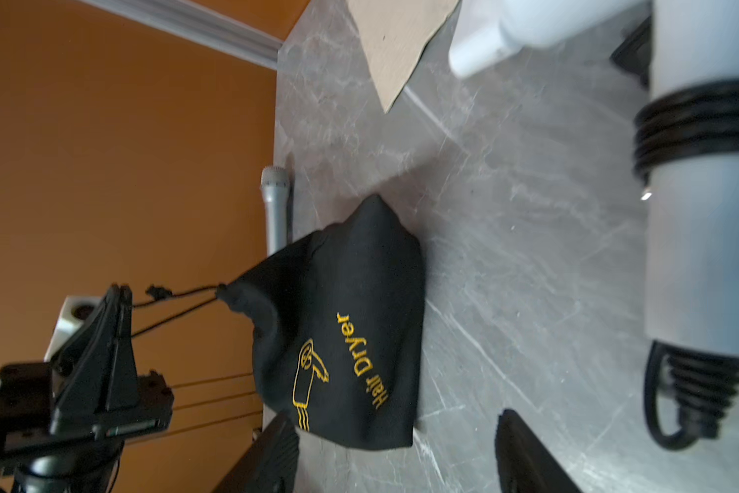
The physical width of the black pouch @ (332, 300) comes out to 0.165 meters.
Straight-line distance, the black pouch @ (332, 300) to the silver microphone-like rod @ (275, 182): 0.335 meters.
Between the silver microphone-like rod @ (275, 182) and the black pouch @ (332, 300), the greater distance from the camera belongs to the silver microphone-like rod.
